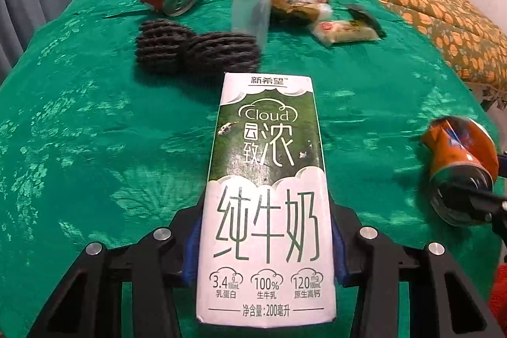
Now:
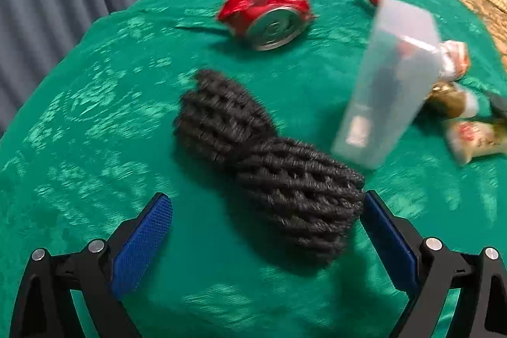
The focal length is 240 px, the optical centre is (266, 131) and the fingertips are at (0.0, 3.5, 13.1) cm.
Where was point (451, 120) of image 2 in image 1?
[314, 23]
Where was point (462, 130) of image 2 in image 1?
[322, 26]
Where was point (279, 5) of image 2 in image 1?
out of view
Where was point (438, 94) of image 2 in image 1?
[297, 8]
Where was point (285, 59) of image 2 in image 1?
[191, 17]
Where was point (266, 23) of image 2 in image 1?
out of view
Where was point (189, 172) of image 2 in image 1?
[149, 83]
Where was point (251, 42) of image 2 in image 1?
[165, 12]
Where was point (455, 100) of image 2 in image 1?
[310, 9]
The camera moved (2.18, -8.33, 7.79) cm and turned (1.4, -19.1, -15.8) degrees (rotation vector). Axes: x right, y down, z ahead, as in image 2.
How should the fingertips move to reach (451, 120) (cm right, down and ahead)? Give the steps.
In image 1: (314, 23)
Lens distortion: too large to triangulate
Depth by eye ≈ 15.0 cm
Right of the camera ≈ 14.9 cm
Down from the camera ≈ -0.9 cm
Offset = (right, down, depth) - fingertips = (14.9, -0.9, 15.0) - (0.0, 3.5, 13.1) = (14.9, -4.4, 1.9) cm
Between the fingers? no
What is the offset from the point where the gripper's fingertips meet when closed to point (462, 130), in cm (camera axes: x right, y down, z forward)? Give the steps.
In image 1: (322, 26)
Lens distortion: too large to triangulate
Depth by eye ≈ 14.1 cm
Right of the camera ≈ 15.4 cm
Down from the camera ≈ 0.0 cm
Offset = (right, down, depth) - fingertips = (15.4, 0.0, 14.1) - (0.0, 3.5, 13.1) = (15.4, -3.5, 1.0) cm
Between the fingers? no
